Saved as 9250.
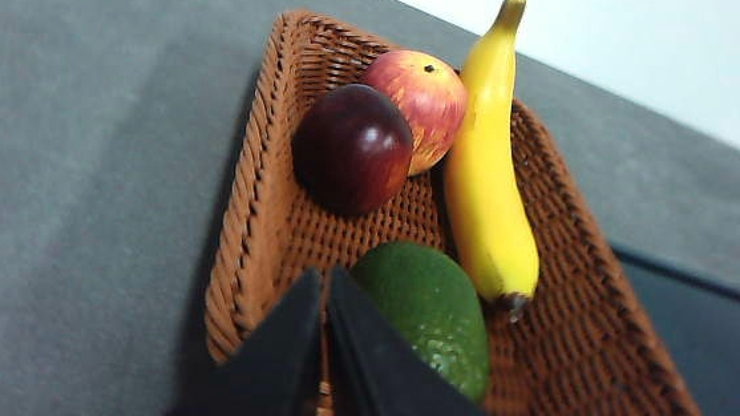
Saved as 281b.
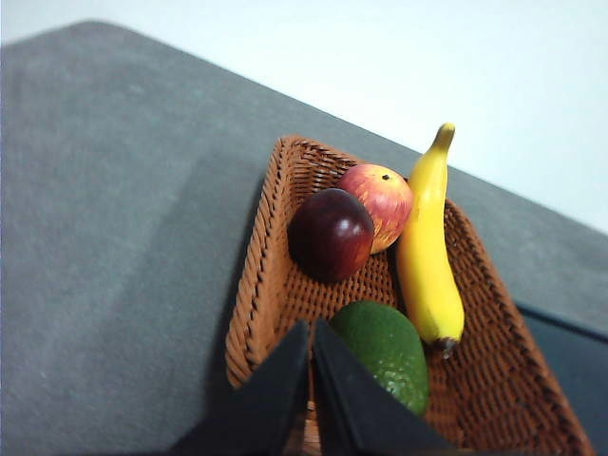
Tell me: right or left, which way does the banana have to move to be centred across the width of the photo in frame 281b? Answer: left
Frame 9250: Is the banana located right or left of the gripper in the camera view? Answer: right
